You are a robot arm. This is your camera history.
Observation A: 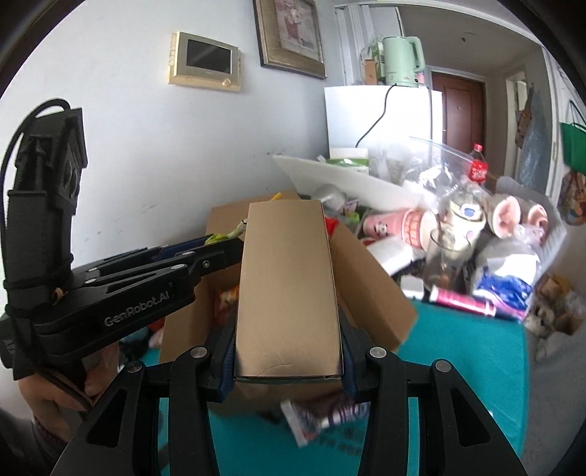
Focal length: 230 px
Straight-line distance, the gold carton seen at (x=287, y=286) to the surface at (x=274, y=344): 27 millimetres.
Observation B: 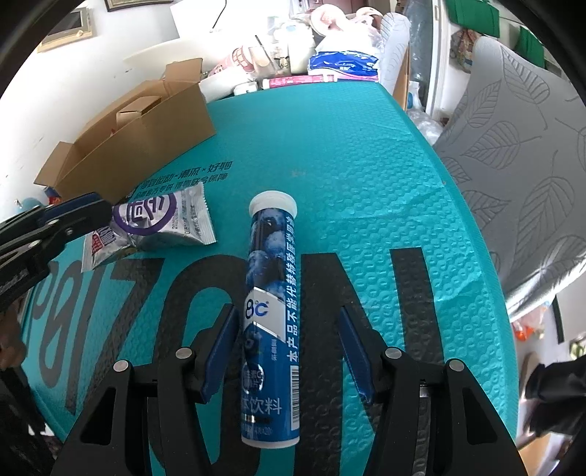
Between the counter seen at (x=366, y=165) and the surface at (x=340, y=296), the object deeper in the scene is the counter seen at (x=366, y=165).
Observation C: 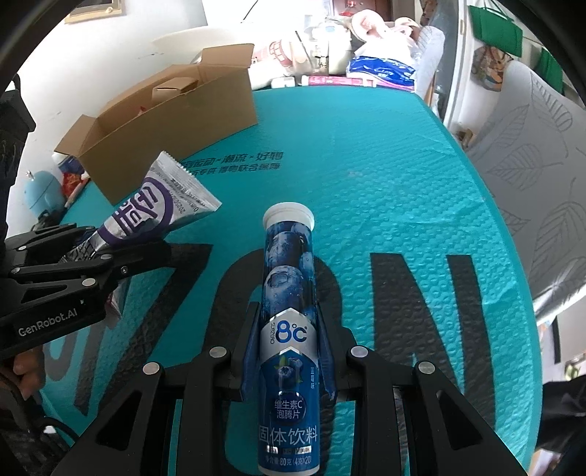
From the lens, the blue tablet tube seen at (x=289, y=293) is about 104 millimetres away.
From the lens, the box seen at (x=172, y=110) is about 190 millimetres away.
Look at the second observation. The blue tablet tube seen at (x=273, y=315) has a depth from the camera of 103 millimetres.
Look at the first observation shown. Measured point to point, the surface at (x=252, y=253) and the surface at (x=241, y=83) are 661 millimetres apart.
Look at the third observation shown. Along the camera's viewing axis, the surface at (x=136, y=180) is 224 millimetres out.
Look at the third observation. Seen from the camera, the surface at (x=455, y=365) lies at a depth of 95 millimetres.
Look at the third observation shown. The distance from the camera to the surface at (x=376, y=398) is 52 millimetres.
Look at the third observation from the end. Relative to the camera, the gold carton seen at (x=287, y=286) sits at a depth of 100 millimetres.
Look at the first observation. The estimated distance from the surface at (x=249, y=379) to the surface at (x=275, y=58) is 849 millimetres.
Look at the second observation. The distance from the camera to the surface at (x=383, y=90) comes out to 286 millimetres.
